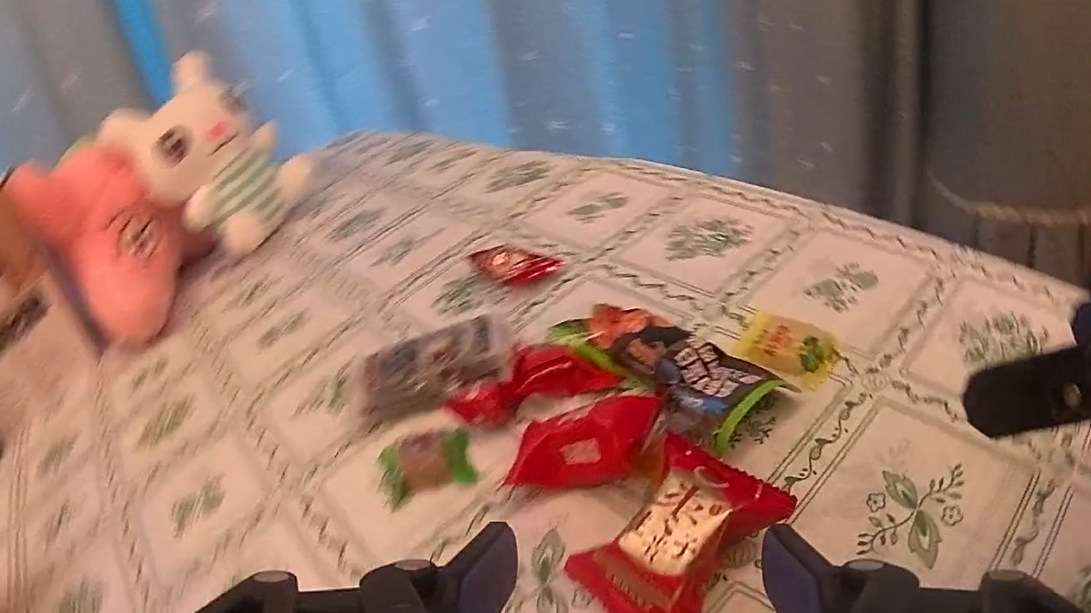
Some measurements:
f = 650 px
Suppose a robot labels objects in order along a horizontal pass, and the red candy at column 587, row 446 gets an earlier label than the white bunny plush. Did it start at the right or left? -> right
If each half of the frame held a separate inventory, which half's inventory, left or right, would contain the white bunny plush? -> left
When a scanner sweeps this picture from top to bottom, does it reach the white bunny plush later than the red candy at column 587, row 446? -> no
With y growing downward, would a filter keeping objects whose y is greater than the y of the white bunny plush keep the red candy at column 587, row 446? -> yes
